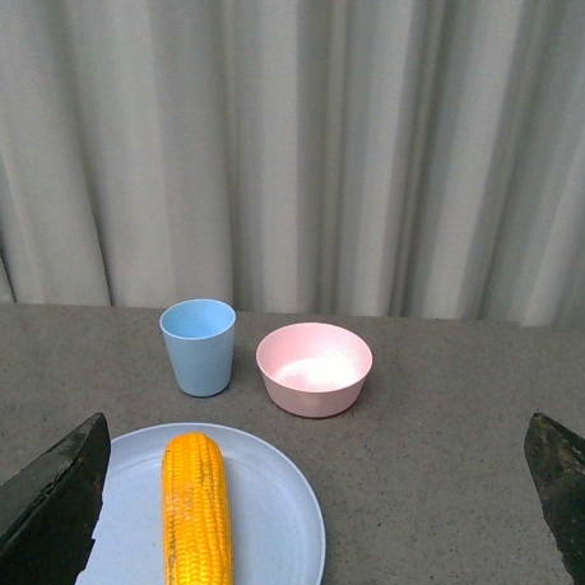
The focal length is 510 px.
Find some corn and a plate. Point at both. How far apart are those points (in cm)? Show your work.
Corn: pixel (196, 520), depth ≈ 34.4 cm
Plate: pixel (284, 523), depth ≈ 38.9 cm
Gap in the image plane ≈ 6.5 cm
Depth gap = 38.9 - 34.4 = 4.5 cm
Straight-line distance = √(gap in the image plane² + depth gap²) = √(6.5² + 4.5²) = 7.9 cm
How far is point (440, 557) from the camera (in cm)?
37.4
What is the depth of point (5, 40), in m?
0.527
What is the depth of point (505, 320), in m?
0.696
